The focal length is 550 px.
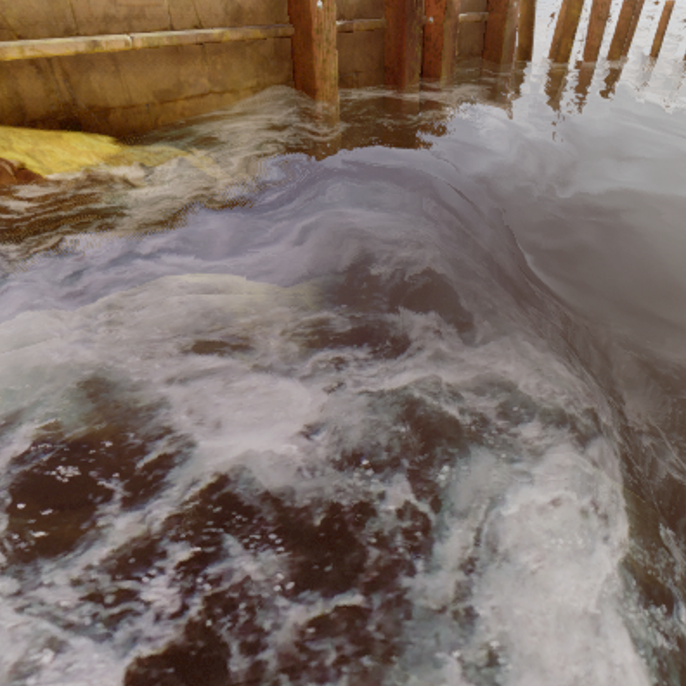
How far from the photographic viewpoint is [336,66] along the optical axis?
24.2ft

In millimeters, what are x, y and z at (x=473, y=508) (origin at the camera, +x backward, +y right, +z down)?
(-2680, 664, 840)

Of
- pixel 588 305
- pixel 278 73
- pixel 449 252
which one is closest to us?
pixel 588 305

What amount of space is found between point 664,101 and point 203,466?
14484 millimetres

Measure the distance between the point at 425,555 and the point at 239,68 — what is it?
6347mm

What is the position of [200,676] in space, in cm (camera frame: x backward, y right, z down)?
(-218, -57, 135)

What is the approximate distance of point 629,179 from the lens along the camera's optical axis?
797 centimetres

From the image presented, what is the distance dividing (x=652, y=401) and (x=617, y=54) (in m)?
9.41

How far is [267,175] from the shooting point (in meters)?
7.78

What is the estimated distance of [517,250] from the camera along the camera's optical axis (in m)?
5.93

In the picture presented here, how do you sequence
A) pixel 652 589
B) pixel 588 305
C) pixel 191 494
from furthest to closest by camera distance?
pixel 588 305, pixel 191 494, pixel 652 589

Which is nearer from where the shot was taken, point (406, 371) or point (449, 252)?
point (406, 371)

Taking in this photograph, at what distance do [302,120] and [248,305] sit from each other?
15.4 feet

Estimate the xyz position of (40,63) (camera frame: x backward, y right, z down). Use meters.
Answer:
(-5.60, -2.69, -2.49)

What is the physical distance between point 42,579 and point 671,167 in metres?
9.60

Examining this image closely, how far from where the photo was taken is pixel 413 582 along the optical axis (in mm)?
2276

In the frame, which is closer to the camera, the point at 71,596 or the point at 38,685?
the point at 38,685

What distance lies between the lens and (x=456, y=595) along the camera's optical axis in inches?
86.1

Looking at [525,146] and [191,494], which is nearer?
[191,494]

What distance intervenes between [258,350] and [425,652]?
6.53 feet

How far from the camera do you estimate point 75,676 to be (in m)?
2.01

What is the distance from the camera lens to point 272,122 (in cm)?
755

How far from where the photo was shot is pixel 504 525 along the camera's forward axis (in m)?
2.49
